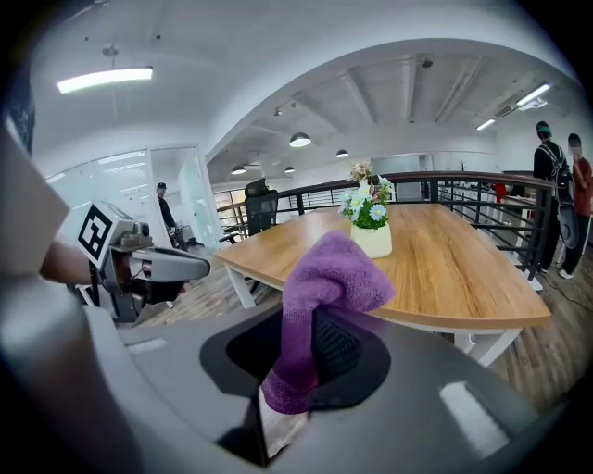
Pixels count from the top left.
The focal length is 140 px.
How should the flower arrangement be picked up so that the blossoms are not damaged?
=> Gently, by its pot.
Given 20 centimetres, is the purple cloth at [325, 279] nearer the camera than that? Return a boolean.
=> True
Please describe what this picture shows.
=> A gripper holds a purple cloth beside a wooden table with a potted flower arrangement on it, in a bright office-like room with several people in the background.
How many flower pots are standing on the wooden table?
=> There is one flower pot on the table.
